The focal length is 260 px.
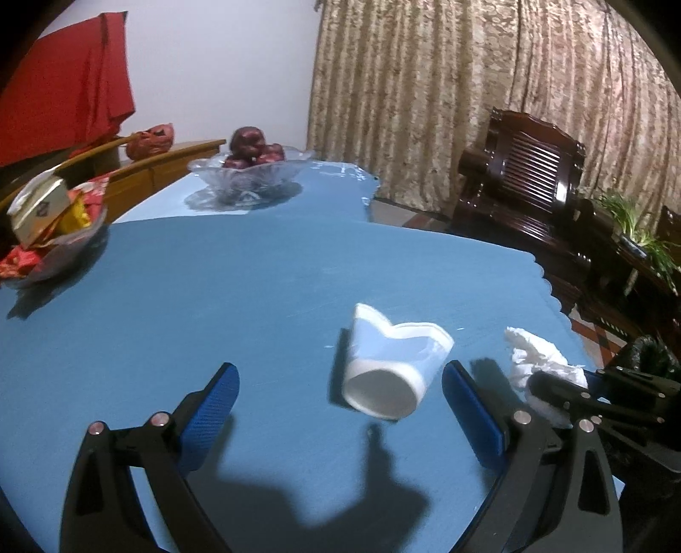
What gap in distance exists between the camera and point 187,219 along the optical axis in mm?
376

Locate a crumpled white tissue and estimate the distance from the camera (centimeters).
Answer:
(537, 354), 13.9 centimeters

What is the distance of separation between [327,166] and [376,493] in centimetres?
85.2

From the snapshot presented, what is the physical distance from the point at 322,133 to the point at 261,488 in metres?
2.495

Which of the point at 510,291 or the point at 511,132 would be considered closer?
the point at 510,291

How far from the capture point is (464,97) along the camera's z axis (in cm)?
134.6

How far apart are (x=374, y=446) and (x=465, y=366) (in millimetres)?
109

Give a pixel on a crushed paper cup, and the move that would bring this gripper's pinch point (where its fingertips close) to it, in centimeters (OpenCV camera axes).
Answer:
(393, 365), offset (3.1, 0.8, 1.2)

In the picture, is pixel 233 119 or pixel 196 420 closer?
pixel 196 420

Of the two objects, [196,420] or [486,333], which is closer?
[196,420]

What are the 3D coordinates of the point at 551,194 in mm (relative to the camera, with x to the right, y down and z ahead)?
(1335, -603, 1163)

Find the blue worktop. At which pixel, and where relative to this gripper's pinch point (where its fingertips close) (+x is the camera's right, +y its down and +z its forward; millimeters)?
(238, 281), offset (-111, -43, 141)

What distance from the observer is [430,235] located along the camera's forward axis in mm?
367

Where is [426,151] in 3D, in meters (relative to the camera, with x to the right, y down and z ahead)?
(0.669, -1.072, 1.741)

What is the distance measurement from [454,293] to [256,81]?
2.053 metres

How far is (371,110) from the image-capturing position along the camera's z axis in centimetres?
175.3

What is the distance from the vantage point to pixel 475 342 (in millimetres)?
225

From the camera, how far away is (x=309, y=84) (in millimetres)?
1820

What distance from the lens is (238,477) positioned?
0.122m

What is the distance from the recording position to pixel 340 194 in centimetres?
55.6
